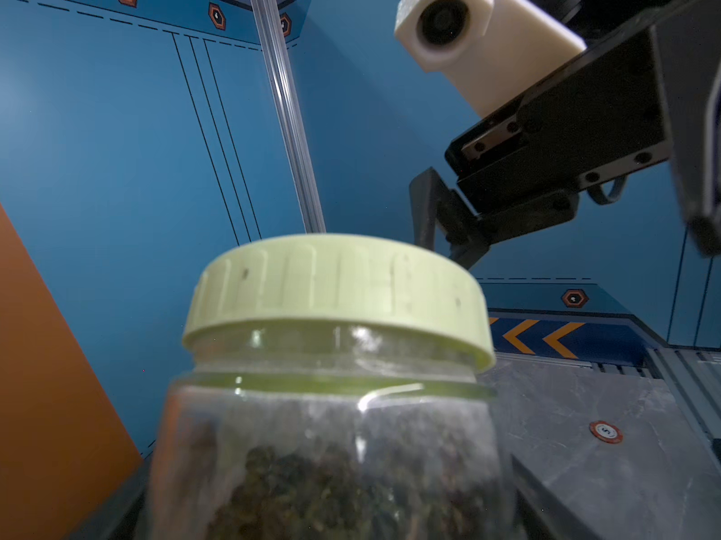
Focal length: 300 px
Prompt: Let me know the depth of the spot at [456, 58]. I need it in centimetres.
Response: 14.9

Prompt: Let me know the depth of the spot at [485, 146]. I need it in centimetres.
Response: 18.9

Prompt: Let me know the depth of the spot at [239, 146]. I need it in centimetres.
Response: 63.5

Prompt: Let me know the depth of the spot at [74, 255]. I need it in centimetres.
Response: 36.9

Prompt: Let me know the depth of the spot at [682, 67]. I need it in centimetres.
Response: 10.5

